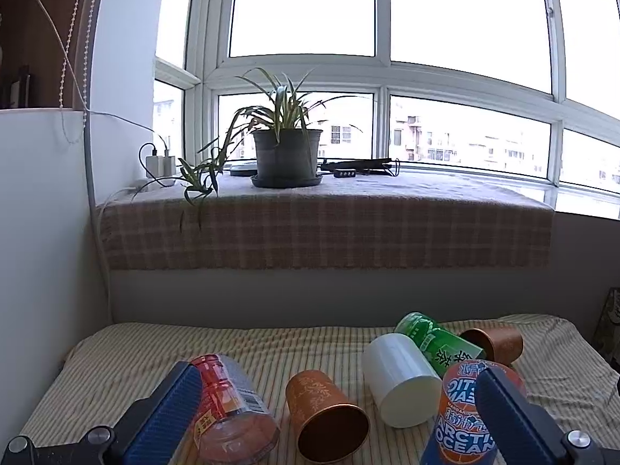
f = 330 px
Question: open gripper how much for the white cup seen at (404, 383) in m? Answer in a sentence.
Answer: The width across the white cup seen at (404, 383) works out to 0.066 m.

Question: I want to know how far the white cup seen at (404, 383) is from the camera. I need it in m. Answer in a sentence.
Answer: The distance from the camera to the white cup seen at (404, 383) is 0.298 m.

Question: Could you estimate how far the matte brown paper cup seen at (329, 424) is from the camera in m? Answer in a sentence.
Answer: The depth of the matte brown paper cup seen at (329, 424) is 0.302 m.

